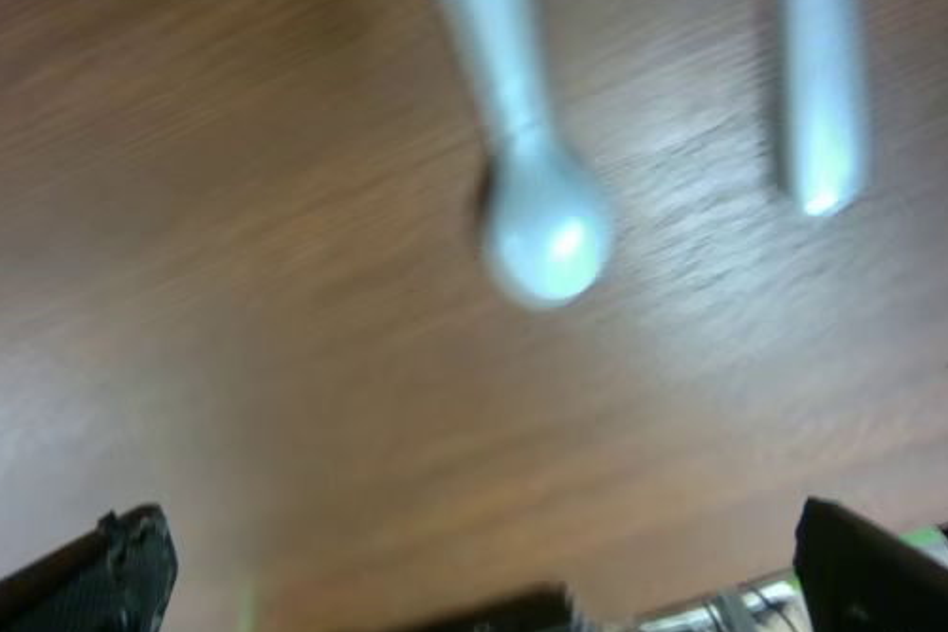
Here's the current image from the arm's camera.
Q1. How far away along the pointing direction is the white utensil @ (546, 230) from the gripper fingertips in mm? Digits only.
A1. 94

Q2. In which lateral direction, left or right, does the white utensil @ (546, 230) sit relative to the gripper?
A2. right

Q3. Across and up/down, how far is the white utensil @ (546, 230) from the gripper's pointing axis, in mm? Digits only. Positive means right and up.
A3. 21, 21

